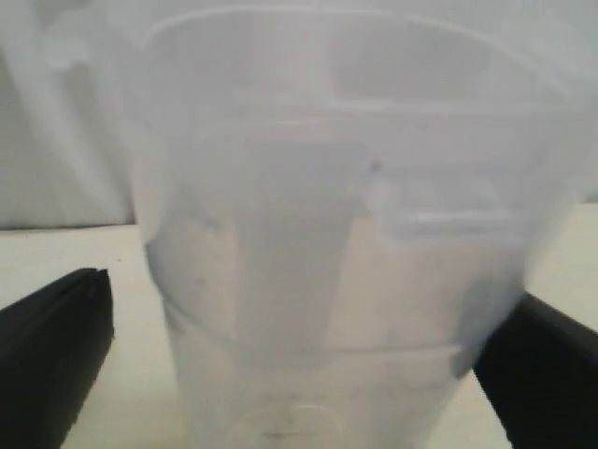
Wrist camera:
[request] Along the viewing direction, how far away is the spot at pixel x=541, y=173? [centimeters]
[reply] 32.3
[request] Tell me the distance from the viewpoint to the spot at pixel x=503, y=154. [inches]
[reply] 12.3
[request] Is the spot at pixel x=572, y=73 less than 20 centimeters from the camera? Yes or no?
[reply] No.
